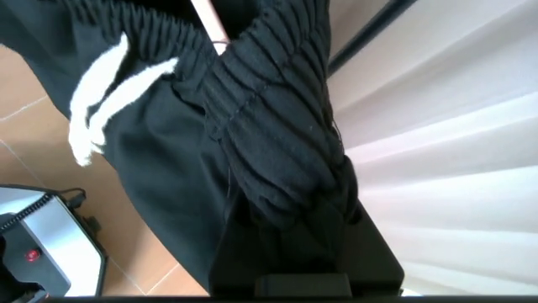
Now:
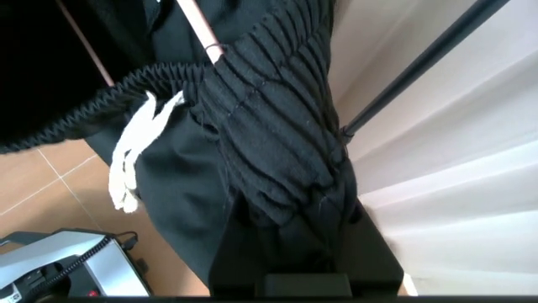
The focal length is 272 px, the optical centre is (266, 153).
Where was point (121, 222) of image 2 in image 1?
[66, 178]
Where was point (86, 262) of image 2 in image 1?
[23, 220]
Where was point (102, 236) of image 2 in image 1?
[42, 193]
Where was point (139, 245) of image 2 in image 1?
[88, 203]
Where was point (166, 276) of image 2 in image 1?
[120, 234]
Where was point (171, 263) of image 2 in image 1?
[126, 222]
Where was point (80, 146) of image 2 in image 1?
[12, 91]
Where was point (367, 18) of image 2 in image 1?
out of view
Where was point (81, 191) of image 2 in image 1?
[18, 143]
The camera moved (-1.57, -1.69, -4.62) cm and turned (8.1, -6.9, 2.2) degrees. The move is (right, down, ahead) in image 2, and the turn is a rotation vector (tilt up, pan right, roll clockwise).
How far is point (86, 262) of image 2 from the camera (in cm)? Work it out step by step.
In image 1: (23, 220)
Lens distortion: too large to triangulate
Estimated depth ≈ 80.8 cm
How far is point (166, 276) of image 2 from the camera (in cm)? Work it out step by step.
In image 1: (120, 234)
Lens distortion: small
Corrected for the turn = (120, 234) rotated by (-8.1, 6.9, -2.2) degrees = (157, 277)
Shift in x = 157 − 166 = -9 px, too small to triangulate
Estimated depth ≈ 108.2 cm
